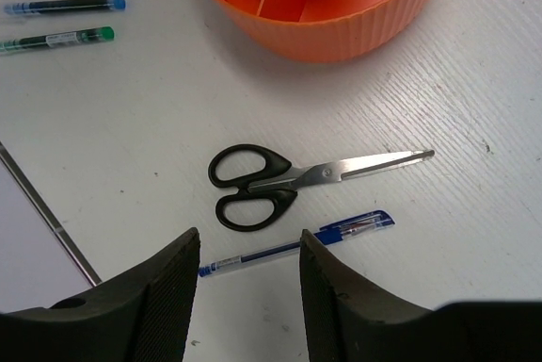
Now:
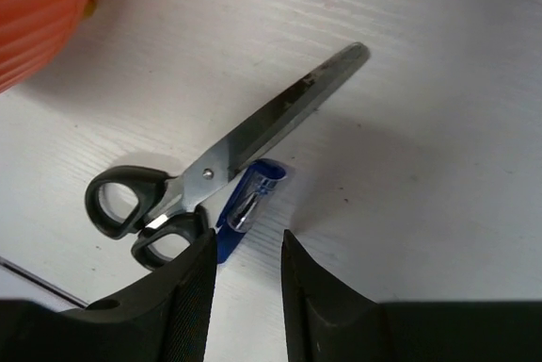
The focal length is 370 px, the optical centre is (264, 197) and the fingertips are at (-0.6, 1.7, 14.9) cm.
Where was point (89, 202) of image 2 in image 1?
[218, 157]
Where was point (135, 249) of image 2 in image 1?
[222, 199]
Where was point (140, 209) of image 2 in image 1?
[256, 175]
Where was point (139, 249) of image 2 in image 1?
[224, 201]
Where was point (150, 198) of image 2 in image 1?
[271, 171]
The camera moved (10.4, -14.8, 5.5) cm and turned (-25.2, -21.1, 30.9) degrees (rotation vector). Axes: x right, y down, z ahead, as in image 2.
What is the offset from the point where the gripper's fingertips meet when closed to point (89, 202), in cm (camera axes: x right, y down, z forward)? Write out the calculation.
In image 1: (218, 157)
Lens distortion: small
Corrected for the turn = (218, 157) rotated by (25.2, 21.1, -30.9) degrees = (289, -26)
Parallax in y = -26 - 202 = -228 px
Pixels from centre = -26 - 197 = -223 px
Depth = (focal length · move down - pixels from centre · move ahead) / parallax = (370 · (-14.8) - (-223) · 5.5) / (-228) = (-5476 - (-1226.5)) / (-228) = -4249.5 / (-228) = 18.6 cm
Right of the camera = (x - centre x) · depth / focal length = (89 - 264) · 18.6 / 370 = -8.8 cm
Down from the camera = (y - centre y) · depth / focal length = (202 - 197) · 18.6 / 370 = 0.3 cm
Offset = (right, down, depth) - fingertips = (-8.8, 0.3, 18.6) - (-0.6, 1.7, 14.9) = (-8.2, -1.4, 3.7) cm
Between the fingers? no
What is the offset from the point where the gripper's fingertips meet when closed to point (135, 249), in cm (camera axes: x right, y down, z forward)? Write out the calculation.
In image 1: (222, 199)
Lens distortion: small
Corrected for the turn = (222, 199) rotated by (25.2, 21.1, -30.9) degrees = (318, 15)
Parallax in y = 15 - 249 = -234 px
Pixels from centre = 15 - 197 = -182 px
Depth = (focal length · move down - pixels from centre · move ahead) / parallax = (370 · (-14.8) - (-182) · 5.5) / (-234) = (-5476 - (-1001)) / (-234) = -4475 / (-234) = 19.1 cm
Right of the camera = (x - centre x) · depth / focal length = (135 - 264) · 19.1 / 370 = -6.7 cm
Down from the camera = (y - centre y) · depth / focal length = (249 - 197) · 19.1 / 370 = 2.7 cm
Offset = (right, down, depth) - fingertips = (-6.7, 2.7, 19.1) - (-0.6, 1.7, 14.9) = (-6.1, 1.0, 4.2) cm
Between the fingers? no
